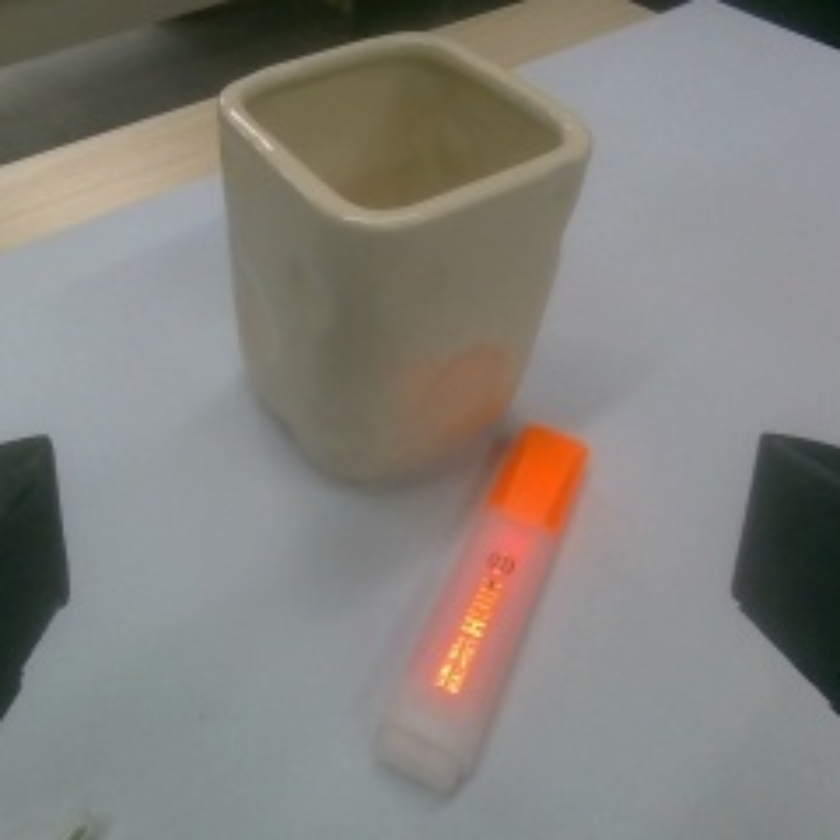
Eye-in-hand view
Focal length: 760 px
(1) Compared to 1 centimetre, is the orange highlighter wider? Answer in JSON.
Solution: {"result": true}
(2) Tell me which of the orange highlighter and the cup sits nearer to the lens. Answer in JSON.
Solution: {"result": "orange highlighter"}
